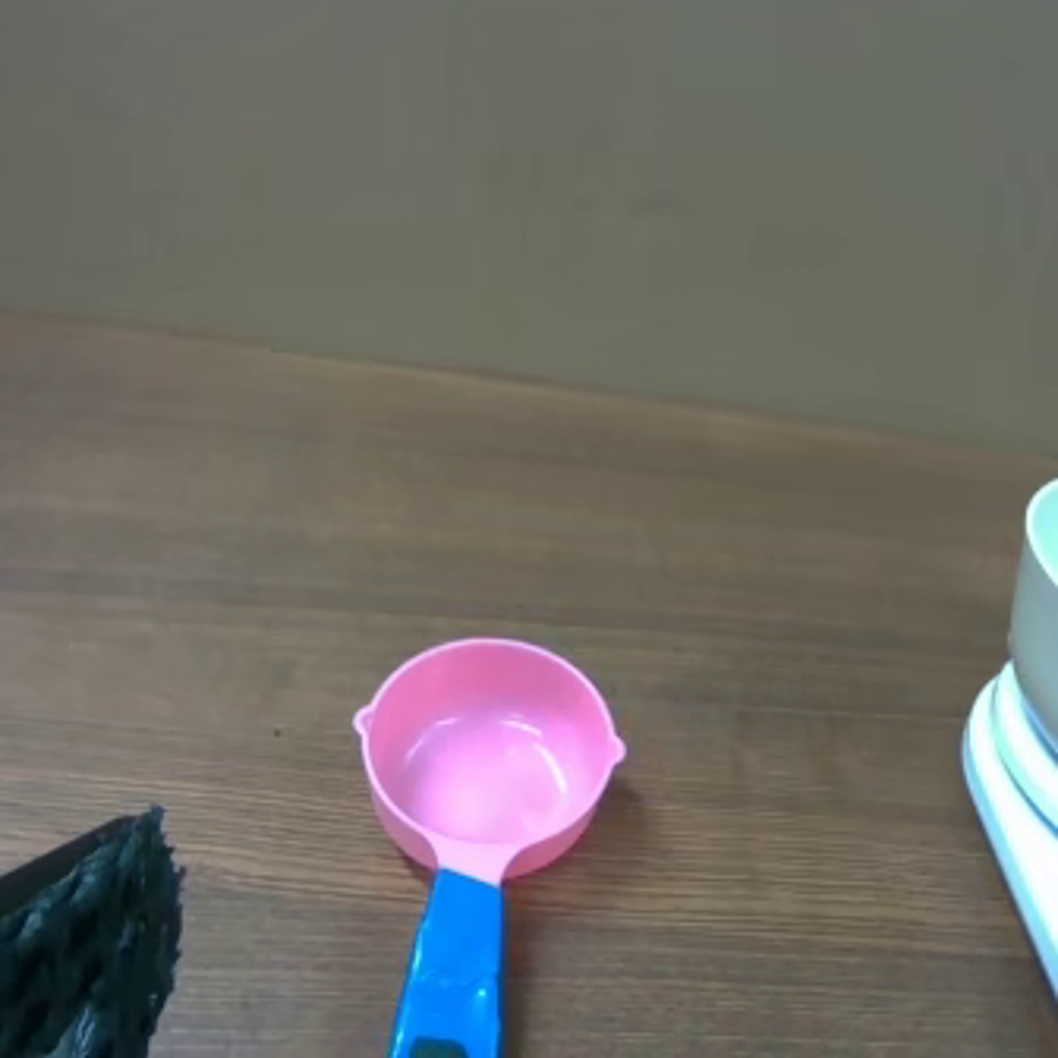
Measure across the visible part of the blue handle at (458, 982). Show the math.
Physical size ≈ 2.2 cm
Edges: (409, 974), (499, 990)
Apparent size = √((499 − 409)² + (990 − 974)²) = 91 px
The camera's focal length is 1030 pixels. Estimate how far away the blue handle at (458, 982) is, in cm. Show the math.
Depth = focal length × physical size ÷ apparent size = 1030 × 2.2 ÷ 91 = 24.9 cm
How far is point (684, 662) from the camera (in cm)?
40.7
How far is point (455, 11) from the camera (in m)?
0.515
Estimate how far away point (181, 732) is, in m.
0.329
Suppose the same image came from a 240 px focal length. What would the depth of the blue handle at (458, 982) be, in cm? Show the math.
Depth = focal length × physical size ÷ apparent size = 240 × 2.2 ÷ 91 = 5.8 cm
